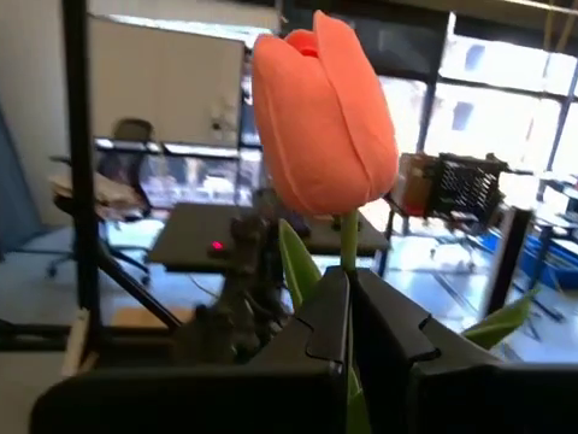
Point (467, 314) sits 2881 mm from the camera.
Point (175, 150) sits 3317 mm from the camera.
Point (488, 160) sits 2415 mm from the camera.
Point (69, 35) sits 671 mm from the camera.
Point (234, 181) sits 3526 mm from the camera.
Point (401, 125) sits 3944 mm from the camera.
